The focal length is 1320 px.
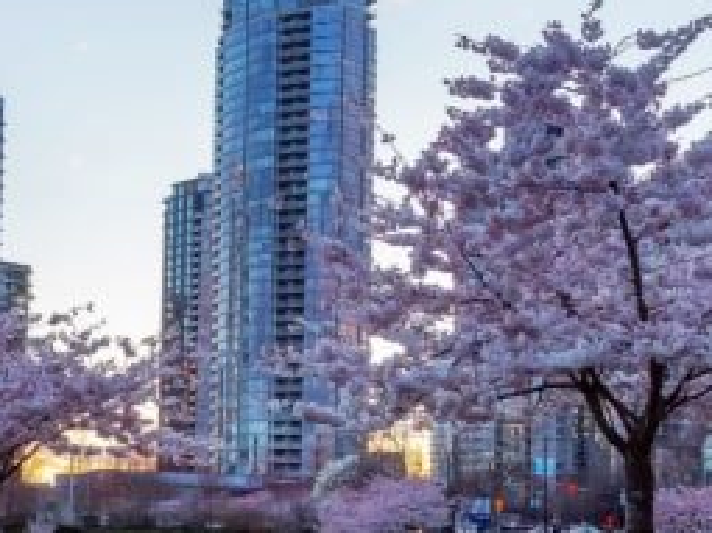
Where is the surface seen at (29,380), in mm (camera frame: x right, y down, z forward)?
(-5141, 1802, 20368)

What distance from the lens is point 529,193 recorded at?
11622 mm

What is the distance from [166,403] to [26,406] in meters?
4.20

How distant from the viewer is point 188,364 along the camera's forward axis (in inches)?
904

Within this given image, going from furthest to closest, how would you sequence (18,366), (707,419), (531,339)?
(18,366), (707,419), (531,339)

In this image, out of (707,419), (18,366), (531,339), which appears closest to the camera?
(531,339)

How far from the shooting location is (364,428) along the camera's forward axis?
1216cm

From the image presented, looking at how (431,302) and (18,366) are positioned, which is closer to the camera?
(431,302)

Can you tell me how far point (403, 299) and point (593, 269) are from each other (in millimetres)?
1715

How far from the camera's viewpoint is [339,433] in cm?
1319

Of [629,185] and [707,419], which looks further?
[707,419]

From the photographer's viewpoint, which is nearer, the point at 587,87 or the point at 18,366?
the point at 587,87

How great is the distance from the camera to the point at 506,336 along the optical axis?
11368 millimetres

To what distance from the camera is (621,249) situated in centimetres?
1202

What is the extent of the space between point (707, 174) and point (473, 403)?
2841 mm

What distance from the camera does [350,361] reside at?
12.0 meters

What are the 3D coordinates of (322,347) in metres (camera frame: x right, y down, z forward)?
(-0.32, 0.75, 12.12)

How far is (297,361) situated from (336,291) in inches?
35.4

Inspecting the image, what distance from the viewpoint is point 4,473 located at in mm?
20597

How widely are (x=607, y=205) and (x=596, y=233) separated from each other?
780 millimetres

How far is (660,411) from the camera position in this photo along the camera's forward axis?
11.6 meters

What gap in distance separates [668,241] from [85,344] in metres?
12.0

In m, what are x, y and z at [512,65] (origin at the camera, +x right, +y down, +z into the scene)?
(1.34, -1.74, 11.76)
